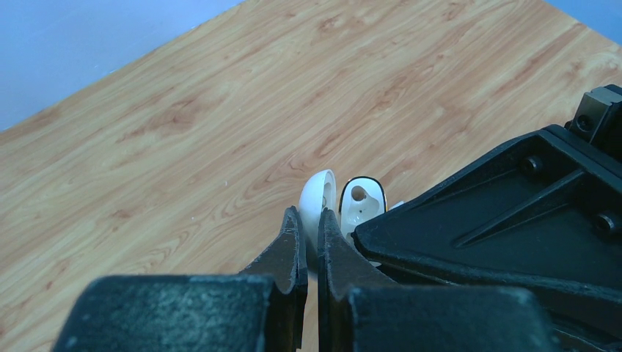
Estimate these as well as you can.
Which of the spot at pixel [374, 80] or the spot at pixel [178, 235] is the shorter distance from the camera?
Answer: The spot at pixel [178, 235].
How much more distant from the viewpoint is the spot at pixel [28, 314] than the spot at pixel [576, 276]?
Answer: 28.1 cm.
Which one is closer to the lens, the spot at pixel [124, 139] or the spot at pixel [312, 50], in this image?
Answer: The spot at pixel [124, 139].
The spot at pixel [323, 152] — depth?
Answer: 46.8 cm.
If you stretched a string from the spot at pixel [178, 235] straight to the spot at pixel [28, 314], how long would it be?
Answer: 19.0 cm.
